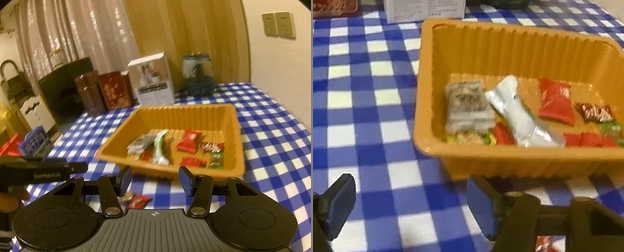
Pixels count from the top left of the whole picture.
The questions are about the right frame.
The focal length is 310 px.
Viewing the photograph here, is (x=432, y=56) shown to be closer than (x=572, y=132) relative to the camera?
Yes

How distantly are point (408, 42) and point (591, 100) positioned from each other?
272 millimetres

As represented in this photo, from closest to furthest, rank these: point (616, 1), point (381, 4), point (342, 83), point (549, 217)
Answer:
1. point (549, 217)
2. point (342, 83)
3. point (381, 4)
4. point (616, 1)

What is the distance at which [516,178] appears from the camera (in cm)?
29.0

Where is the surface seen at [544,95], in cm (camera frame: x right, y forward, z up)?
(9.3, 36.6, 3.5)

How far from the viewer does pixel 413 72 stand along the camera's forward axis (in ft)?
1.255

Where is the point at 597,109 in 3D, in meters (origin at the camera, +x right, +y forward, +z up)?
(0.159, 0.357, 0.018)

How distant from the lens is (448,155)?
0.216 meters

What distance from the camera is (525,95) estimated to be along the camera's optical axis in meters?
0.381

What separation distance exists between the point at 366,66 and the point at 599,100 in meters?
0.316

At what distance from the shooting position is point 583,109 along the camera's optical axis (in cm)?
35.9

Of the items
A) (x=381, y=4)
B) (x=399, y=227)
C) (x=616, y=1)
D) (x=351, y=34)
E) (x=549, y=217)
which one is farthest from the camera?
(x=616, y=1)

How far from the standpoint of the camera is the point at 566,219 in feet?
0.300

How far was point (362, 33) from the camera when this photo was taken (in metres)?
0.435

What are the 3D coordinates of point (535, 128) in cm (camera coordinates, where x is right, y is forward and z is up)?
(6.8, 30.5, -0.3)

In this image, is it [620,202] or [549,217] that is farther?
[620,202]

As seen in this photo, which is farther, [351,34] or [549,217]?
[351,34]

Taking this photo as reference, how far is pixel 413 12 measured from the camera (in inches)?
18.46

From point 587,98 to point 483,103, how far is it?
171 millimetres

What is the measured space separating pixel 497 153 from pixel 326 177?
0.151m

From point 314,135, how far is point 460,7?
0.330 metres

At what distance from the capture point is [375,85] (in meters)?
0.353

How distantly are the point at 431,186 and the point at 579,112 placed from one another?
0.211 metres
